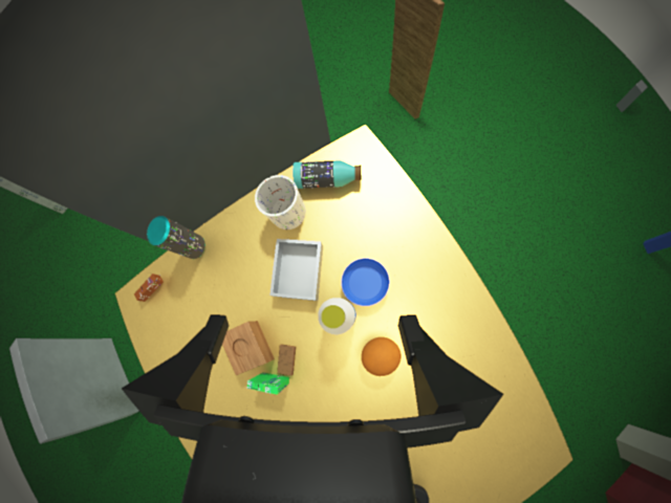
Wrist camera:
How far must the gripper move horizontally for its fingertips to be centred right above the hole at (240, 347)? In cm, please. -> 19
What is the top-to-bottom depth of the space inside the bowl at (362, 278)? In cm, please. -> 2
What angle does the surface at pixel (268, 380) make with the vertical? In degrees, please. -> 2
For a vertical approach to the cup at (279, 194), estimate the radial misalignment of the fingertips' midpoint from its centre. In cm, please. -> 23
